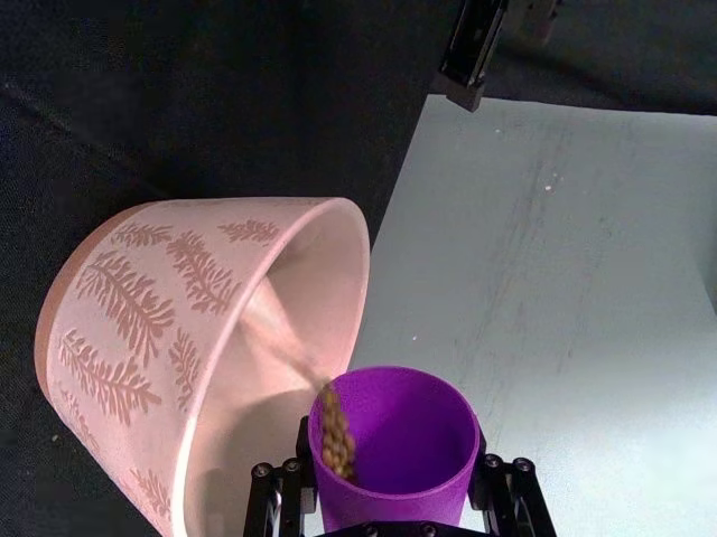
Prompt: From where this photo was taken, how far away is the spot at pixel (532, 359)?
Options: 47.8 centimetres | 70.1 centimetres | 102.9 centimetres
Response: 70.1 centimetres

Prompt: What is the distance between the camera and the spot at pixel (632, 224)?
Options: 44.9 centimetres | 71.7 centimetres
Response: 71.7 centimetres

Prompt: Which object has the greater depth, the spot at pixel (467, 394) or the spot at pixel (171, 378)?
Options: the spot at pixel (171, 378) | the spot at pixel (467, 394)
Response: the spot at pixel (467, 394)

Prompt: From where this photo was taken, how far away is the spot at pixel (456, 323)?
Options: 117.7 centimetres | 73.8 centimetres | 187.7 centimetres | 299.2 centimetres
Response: 73.8 centimetres

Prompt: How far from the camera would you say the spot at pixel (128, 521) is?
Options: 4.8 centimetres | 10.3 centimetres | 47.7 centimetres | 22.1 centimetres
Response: 22.1 centimetres

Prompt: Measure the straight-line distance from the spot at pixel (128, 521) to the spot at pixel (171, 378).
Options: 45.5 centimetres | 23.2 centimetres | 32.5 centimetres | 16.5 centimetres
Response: 16.5 centimetres

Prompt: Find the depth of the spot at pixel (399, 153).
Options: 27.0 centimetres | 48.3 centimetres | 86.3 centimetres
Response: 48.3 centimetres

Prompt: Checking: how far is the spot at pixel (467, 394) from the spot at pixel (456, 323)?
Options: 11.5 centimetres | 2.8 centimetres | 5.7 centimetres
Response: 11.5 centimetres

